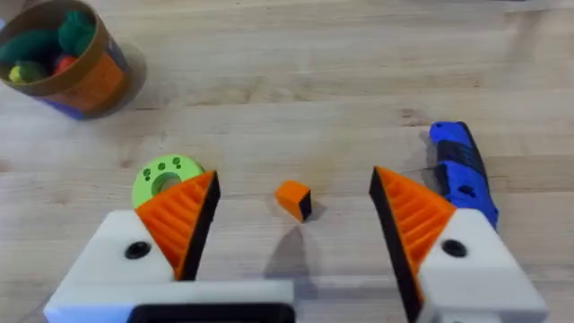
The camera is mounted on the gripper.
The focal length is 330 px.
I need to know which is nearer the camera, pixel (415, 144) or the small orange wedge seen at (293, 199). small orange wedge seen at (293, 199)
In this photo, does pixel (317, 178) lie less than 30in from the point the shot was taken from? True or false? true
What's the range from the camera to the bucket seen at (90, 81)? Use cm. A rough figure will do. 41
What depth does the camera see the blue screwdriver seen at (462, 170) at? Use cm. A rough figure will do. 36
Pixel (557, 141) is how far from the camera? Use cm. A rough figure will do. 40
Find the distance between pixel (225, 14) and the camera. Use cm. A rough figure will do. 53
